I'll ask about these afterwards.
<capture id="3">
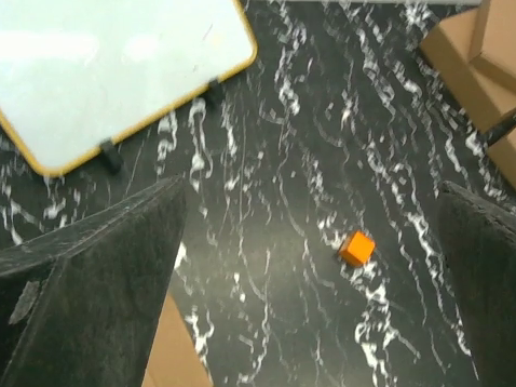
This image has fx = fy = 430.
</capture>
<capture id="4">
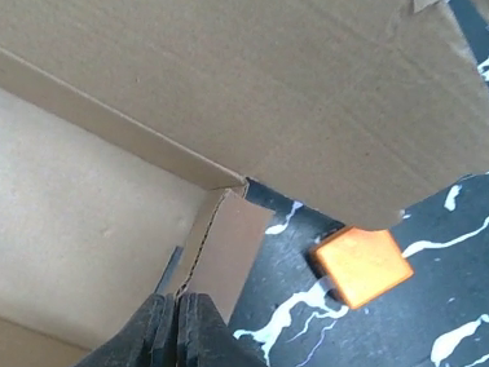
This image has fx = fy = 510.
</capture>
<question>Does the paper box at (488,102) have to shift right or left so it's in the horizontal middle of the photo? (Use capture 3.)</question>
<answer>Left.</answer>
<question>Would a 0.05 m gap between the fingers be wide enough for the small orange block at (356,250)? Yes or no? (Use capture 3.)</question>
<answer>Yes.</answer>
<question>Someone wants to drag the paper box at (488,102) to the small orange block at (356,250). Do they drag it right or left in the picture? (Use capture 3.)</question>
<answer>Left.</answer>
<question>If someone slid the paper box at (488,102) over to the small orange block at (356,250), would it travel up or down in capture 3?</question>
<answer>Down.</answer>
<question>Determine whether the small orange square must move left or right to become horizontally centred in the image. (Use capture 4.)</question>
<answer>Left.</answer>
